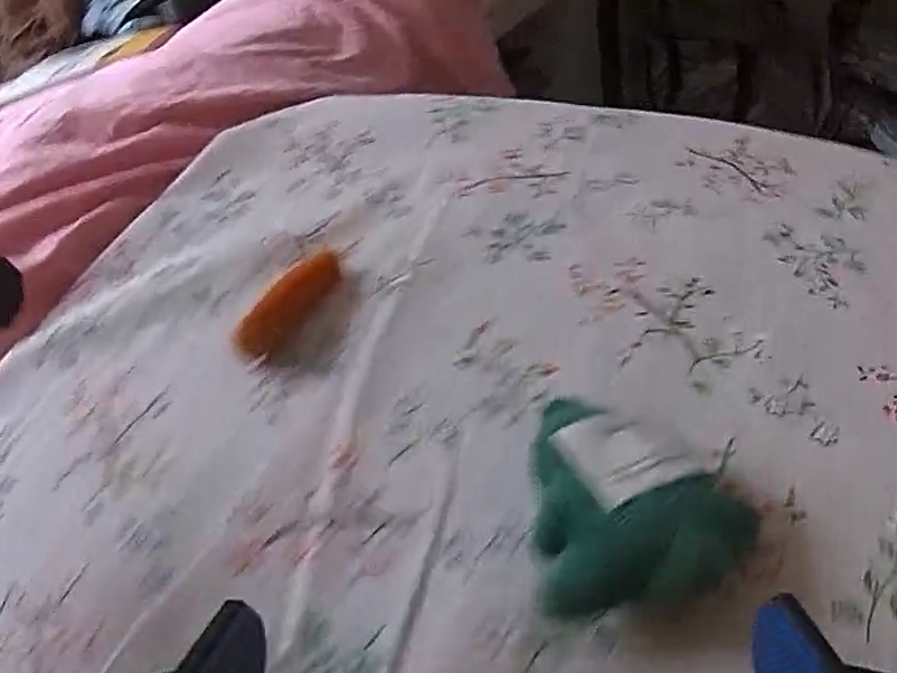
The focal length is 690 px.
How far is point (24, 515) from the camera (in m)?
0.208
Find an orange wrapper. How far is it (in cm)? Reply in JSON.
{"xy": [289, 319], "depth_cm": 25.6}
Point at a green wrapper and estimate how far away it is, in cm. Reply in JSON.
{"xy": [624, 510], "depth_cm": 16.1}
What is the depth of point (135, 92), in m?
0.385
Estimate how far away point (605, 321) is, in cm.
24.5
